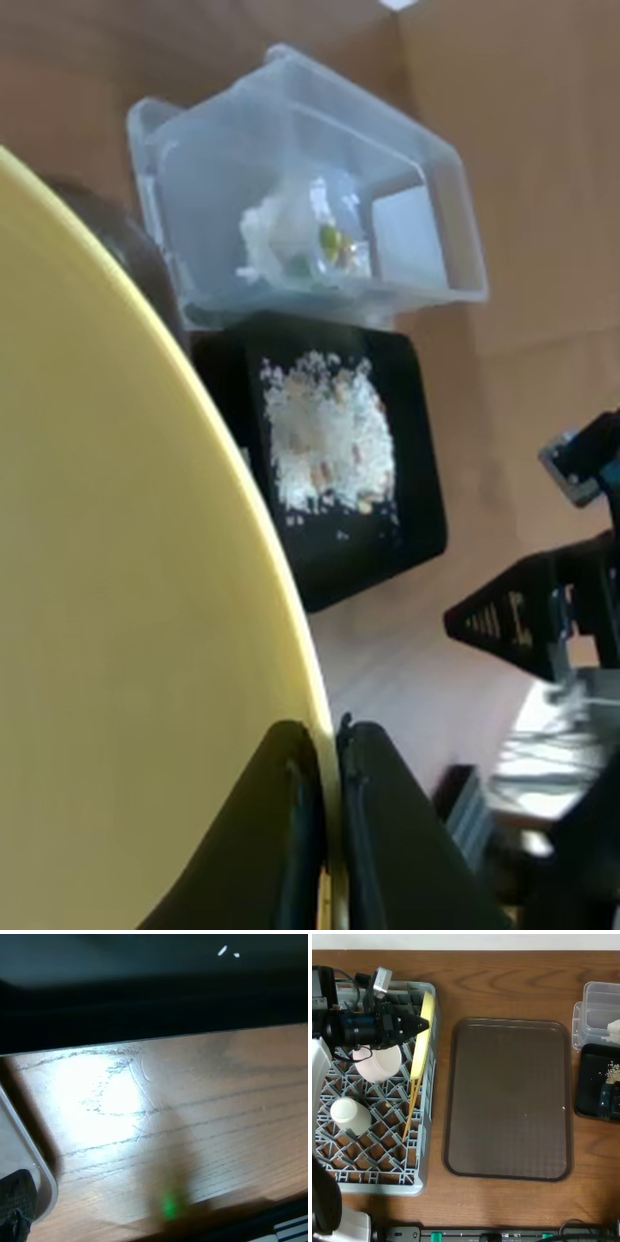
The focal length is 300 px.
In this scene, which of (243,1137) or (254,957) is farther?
(243,1137)

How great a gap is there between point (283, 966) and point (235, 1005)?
4.0cm

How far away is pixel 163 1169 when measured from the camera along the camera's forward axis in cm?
26.2

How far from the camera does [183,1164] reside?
26.1 cm

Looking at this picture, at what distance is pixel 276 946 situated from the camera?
0.581ft

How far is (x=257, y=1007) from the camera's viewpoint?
7.24 inches

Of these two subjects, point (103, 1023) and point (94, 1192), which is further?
point (94, 1192)

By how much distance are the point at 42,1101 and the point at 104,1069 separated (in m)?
0.050

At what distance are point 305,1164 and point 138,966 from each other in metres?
0.238

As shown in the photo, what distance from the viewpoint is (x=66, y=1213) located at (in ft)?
0.898

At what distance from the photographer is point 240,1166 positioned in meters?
0.271

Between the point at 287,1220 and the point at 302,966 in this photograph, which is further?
the point at 287,1220

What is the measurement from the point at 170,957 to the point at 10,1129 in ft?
0.529

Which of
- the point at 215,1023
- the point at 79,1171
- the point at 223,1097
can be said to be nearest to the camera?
the point at 215,1023

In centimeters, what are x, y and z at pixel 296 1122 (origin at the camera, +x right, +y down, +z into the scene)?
(12.5, 3.0, 25.3)

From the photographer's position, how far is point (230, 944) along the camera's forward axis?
0.174 meters

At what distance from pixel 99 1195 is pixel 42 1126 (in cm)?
8.5

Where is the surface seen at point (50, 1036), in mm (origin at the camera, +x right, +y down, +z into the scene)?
(-56, -28, 167)

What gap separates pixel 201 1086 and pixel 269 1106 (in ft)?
0.207

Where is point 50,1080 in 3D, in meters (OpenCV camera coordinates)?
(-0.070, -0.005, 0.209)

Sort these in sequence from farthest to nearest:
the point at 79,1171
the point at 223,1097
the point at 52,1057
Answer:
the point at 79,1171
the point at 223,1097
the point at 52,1057

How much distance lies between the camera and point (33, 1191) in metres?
0.102

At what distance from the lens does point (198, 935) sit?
17.0cm
